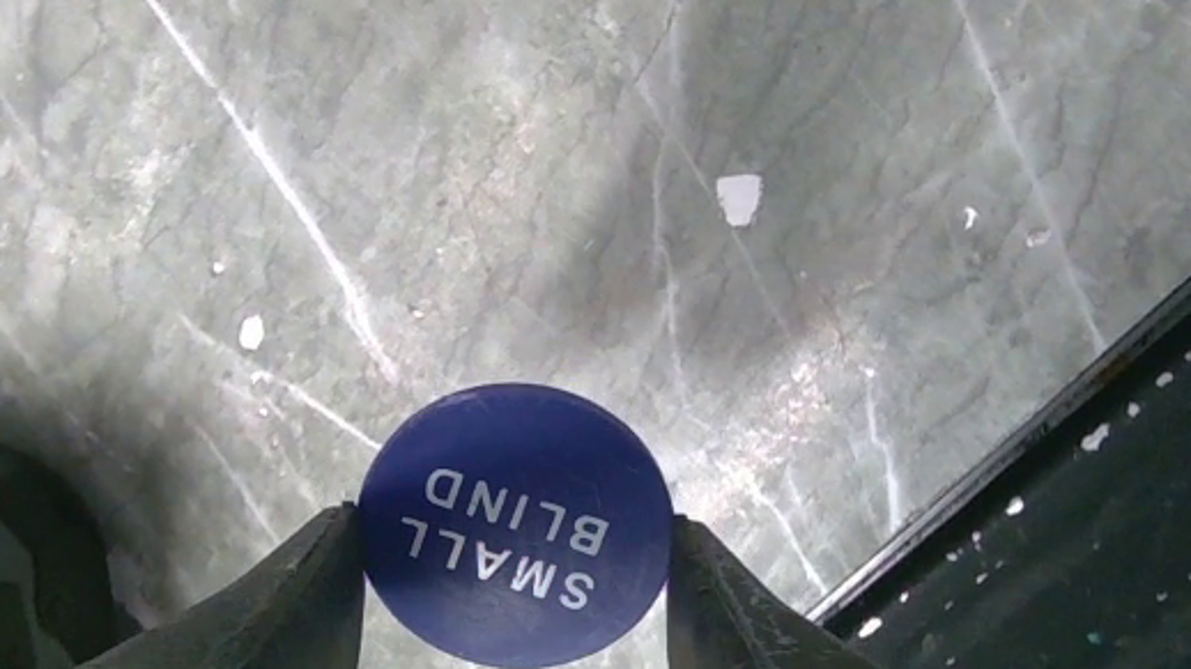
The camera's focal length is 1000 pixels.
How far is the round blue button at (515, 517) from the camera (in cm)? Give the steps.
Physical span ≈ 4.2 cm
Opposite edges: (515, 385), (515, 667)
Apparent span = 667 − 385 = 282 px
Depth = focal length × physical span / apparent span = 1000 × 4.2 / 282 = 14.9 cm
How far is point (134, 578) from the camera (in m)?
0.25
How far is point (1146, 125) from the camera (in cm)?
17.1
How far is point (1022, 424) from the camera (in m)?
0.20
